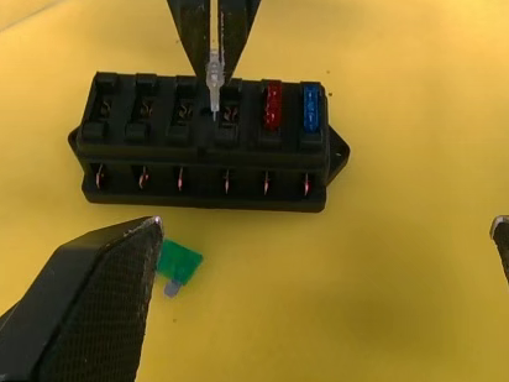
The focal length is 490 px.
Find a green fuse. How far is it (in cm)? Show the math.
Pixel: (178, 262)
Opposite edges: (164, 289), (184, 247)
Apparent size = sqrt((184 - 164)^2 + (289 - 247)^2) = 47 px
True size: about 1.6 cm
Depth = focal length * true size / apparent size = 490 * 1.6 / 47 = 16.7 cm
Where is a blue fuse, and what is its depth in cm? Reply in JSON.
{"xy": [310, 89], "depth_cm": 17.9}
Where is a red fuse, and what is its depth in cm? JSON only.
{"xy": [272, 120], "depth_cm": 17.3}
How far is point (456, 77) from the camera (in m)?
0.231
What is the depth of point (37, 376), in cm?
5.5
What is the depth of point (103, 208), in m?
0.193
